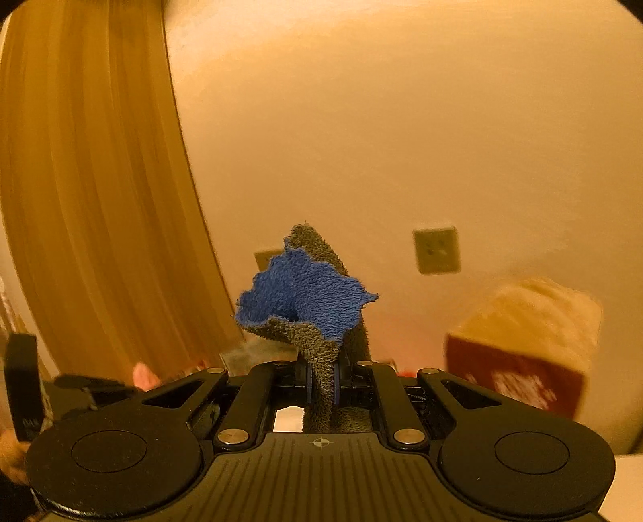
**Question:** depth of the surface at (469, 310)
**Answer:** 56.5 centimeters

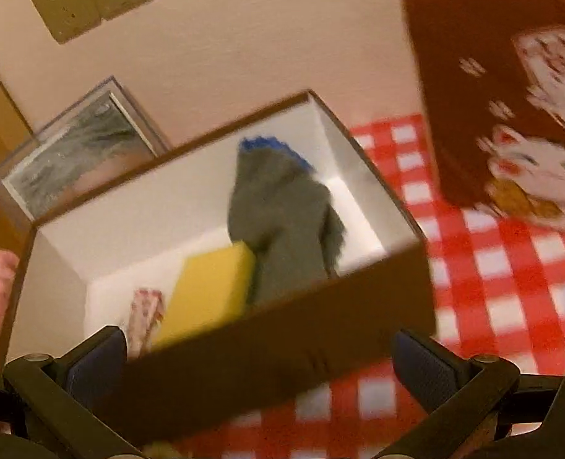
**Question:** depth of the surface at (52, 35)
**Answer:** 54.8 centimeters

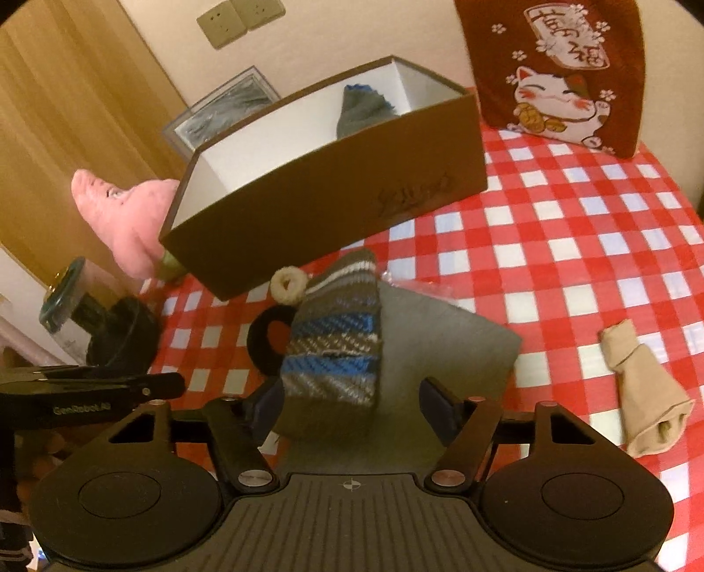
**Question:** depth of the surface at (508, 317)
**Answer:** 24.5 centimeters

